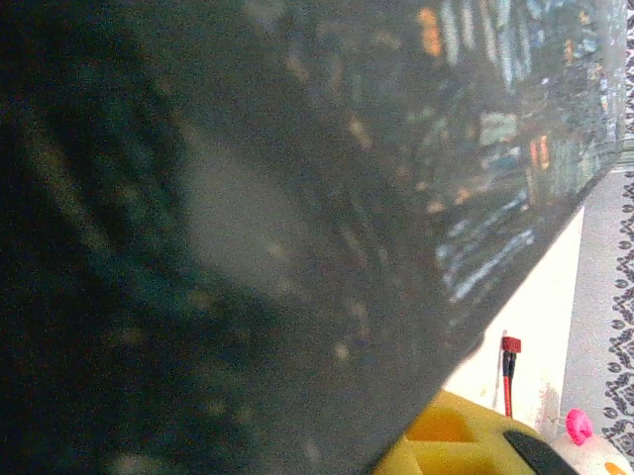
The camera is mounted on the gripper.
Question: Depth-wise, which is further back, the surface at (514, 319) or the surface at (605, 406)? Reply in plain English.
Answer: The surface at (605, 406) is more distant.

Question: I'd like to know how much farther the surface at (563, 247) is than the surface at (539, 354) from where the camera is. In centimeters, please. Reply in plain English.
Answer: Roughly 6.0 centimeters.

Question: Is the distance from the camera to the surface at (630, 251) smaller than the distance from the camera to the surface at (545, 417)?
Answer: no

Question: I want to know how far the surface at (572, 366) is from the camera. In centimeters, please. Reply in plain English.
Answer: Its depth is about 54.7 centimeters.

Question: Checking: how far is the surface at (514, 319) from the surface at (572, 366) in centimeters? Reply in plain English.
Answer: Roughly 31.7 centimeters.

